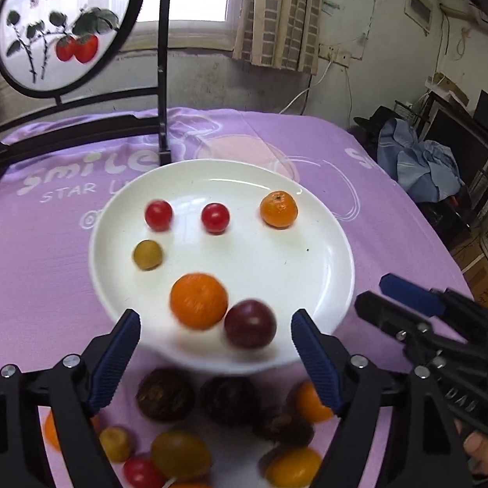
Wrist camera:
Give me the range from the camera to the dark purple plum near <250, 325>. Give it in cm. 15.9 centimeters
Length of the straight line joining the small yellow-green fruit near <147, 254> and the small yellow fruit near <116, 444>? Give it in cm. 15.7 centimeters
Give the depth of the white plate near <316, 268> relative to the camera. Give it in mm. 235 millimeters
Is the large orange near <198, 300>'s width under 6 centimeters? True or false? true
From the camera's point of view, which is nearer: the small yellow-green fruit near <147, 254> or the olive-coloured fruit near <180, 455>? the olive-coloured fruit
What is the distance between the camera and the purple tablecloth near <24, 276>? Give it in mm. 199 millimeters
